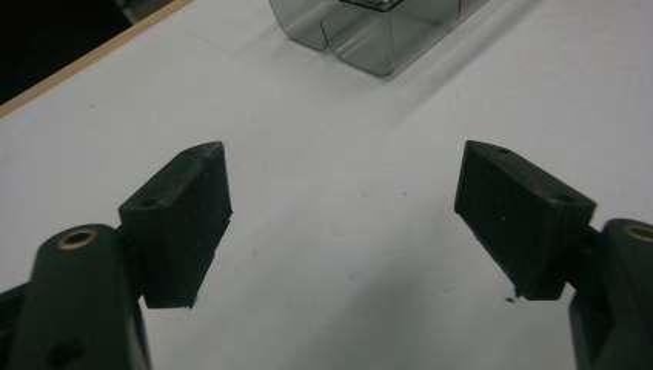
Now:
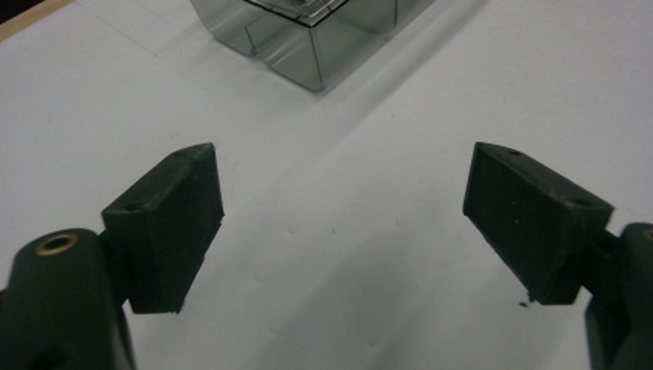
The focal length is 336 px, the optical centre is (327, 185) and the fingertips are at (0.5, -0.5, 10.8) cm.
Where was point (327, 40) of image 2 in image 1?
[398, 26]
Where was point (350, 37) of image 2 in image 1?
[415, 28]
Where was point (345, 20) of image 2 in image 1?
[410, 14]
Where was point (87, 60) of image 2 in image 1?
[175, 64]
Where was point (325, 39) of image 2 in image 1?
[397, 24]
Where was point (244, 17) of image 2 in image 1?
[321, 12]
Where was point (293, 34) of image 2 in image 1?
[368, 22]
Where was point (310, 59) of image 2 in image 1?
[382, 44]
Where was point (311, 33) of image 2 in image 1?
[385, 18]
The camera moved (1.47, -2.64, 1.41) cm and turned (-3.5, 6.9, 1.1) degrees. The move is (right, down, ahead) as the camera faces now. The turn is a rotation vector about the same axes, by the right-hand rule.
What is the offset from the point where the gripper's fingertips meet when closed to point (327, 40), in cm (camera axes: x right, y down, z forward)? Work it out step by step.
Match in image 1: (398, 26)
Lens distortion: small
With the camera's turn undone = (398, 26) rotated by (3.5, -6.9, -1.1) degrees = (355, 2)
Disparity in y = 2 - 40 = -38 px
Pixels from centre = 2 - 185 = -183 px
Depth = (focal length * move down - pixels from centre * move ahead) / disparity = (336 * (-2.64) - (-183) * 1.41) / (-38) = (-887.04 - (-258.03)) / (-38) = -629.01 / (-38) = 16.6 cm
Right of the camera = (x - centre x) * depth / focal length = (327 - 327) * 16.6 / 336 = 0.0 cm
Down from the camera = (y - centre y) * depth / focal length = (40 - 185) * 16.6 / 336 = -7.2 cm
Offset = (right, down, depth) - fingertips = (0.0, -7.2, 16.6) - (0.5, -0.5, 10.8) = (-0.5, -6.7, 5.8) cm
Is that point where the fingertips would close? no
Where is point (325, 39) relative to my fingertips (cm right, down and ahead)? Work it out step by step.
Match in image 1: (397, 24)
Lens distortion: small
With the camera's turn undone = (397, 24) rotated by (3.5, -6.9, -1.1) degrees = (354, 0)
Disparity in y = 0 - 39 = -39 px
Pixels from centre = 0 - 185 = -185 px
Depth = (focal length * move down - pixels from centre * move ahead) / disparity = (336 * (-2.64) - (-185) * 1.41) / (-39) = (-887.04 - (-260.85)) / (-39) = -626.19 / (-39) = 16.1 cm
Right of the camera = (x - centre x) * depth / focal length = (325 - 327) * 16.1 / 336 = -0.1 cm
Down from the camera = (y - centre y) * depth / focal length = (39 - 185) * 16.1 / 336 = -7.0 cm
Offset = (right, down, depth) - fingertips = (-0.1, -7.0, 16.1) - (0.5, -0.5, 10.8) = (-0.6, -6.5, 5.3) cm
Is that point where the fingertips would close? no
